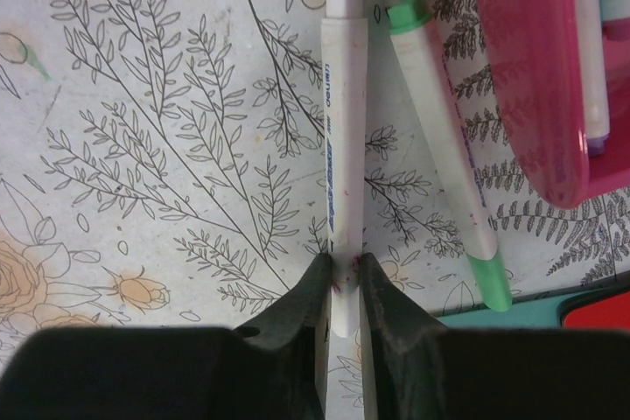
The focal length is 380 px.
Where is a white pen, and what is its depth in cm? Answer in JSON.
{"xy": [345, 24], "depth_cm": 10.1}
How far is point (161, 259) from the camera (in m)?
0.14
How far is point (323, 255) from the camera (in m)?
0.14
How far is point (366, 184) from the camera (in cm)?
13.6
